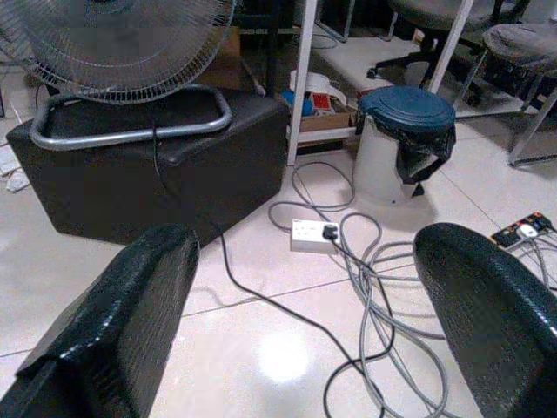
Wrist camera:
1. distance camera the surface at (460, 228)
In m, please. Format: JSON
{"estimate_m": 0.090}
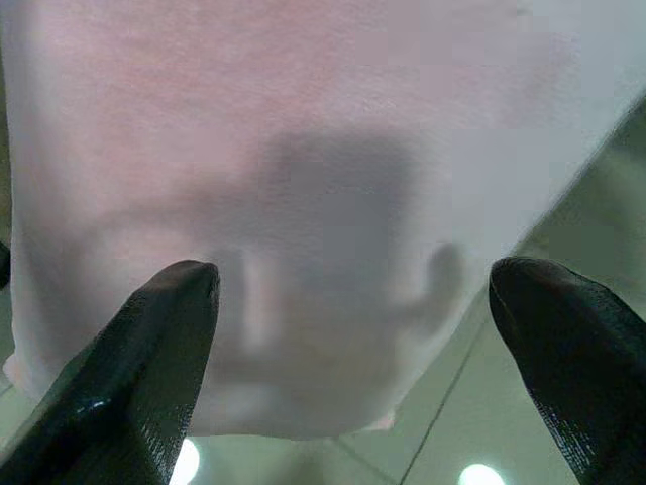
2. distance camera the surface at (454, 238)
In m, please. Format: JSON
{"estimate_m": 0.164}
